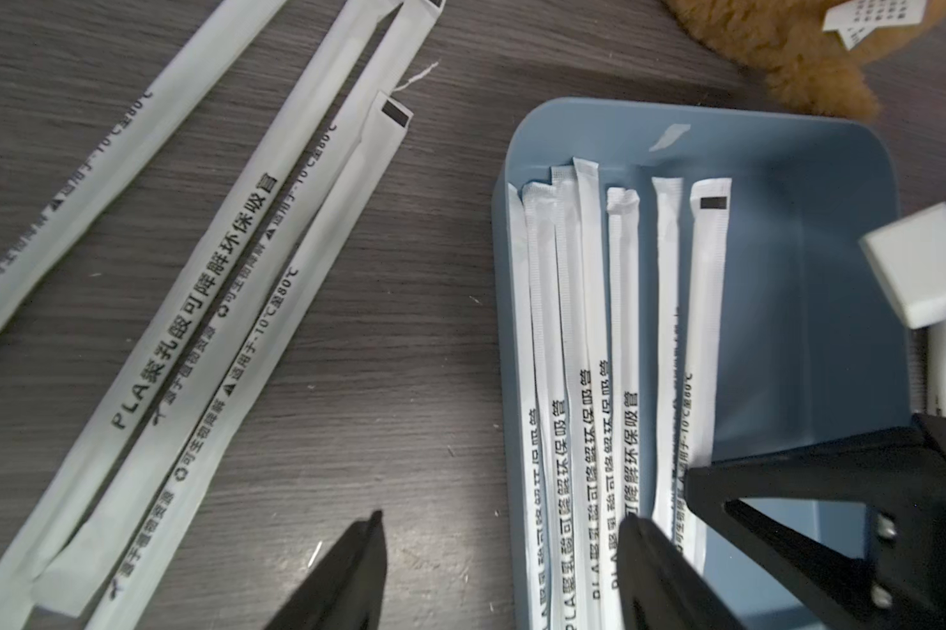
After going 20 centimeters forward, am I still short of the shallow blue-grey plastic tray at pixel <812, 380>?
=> No.
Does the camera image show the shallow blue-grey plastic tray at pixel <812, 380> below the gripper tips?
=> No.
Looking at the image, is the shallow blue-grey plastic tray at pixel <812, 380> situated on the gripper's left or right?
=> From what I can see, right.
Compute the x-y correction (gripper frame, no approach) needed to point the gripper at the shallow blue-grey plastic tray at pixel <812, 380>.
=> You'd move 16.1 centimeters right and 4.1 centimeters down.
